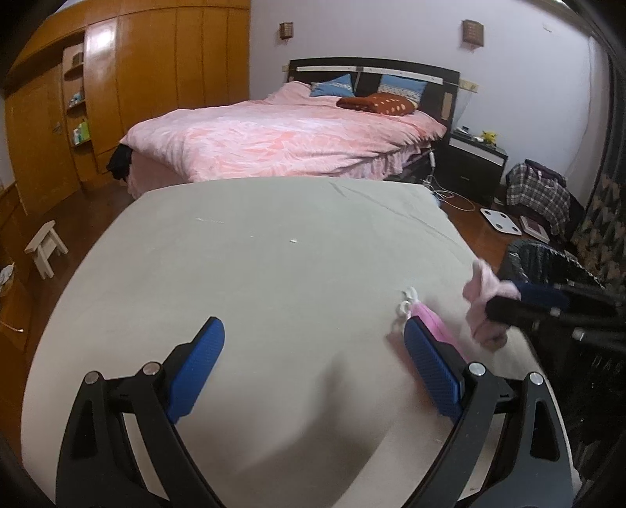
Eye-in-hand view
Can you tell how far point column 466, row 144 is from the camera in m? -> 1.38 metres
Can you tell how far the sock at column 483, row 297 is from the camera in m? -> 0.13 metres
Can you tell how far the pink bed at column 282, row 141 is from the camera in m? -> 0.62 metres
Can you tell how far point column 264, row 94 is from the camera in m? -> 2.78 metres
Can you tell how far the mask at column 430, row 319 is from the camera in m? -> 0.17 metres
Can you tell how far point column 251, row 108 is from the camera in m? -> 1.35 metres
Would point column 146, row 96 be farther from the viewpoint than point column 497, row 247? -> Yes
